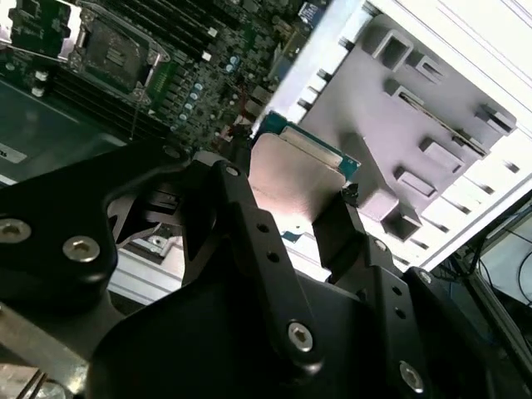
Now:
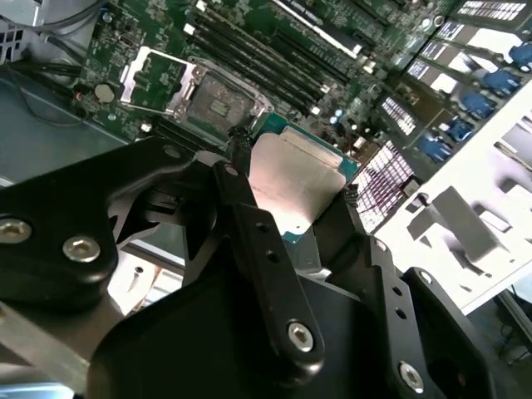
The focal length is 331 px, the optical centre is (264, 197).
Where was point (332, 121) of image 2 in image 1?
[228, 70]
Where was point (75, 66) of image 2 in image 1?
out of view
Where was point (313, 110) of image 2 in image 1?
[204, 55]
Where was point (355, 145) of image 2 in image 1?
[253, 95]
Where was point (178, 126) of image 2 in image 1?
[78, 78]
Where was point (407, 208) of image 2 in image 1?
hidden
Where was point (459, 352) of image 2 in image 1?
on the gripper
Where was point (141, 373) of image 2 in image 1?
on the gripper
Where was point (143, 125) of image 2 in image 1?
[37, 73]
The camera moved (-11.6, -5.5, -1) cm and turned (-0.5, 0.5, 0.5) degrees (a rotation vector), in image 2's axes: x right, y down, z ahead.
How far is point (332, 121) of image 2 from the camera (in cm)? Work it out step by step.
Match in image 1: (228, 70)
Lens distortion: small
With the camera's turn undone = (228, 70) rotated by (0.5, -0.5, -0.5) degrees = (224, 67)
Parallax in x = 224 − 332 = -108 px
Pixels from centre = 224 − 264 = -40 px
Depth = (focal length × move right − pixels from centre × move ahead) ÷ parallax = (331 × (-11.6) − (-40) × (-1)) ÷ (-108) = (-3839.6 − 40) ÷ (-108) = -3879.6 ÷ (-108) = 35.9 cm
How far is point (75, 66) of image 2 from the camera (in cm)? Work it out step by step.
Match in image 1: out of view, so can't triangulate
Depth by eye ≈ 35.7 cm
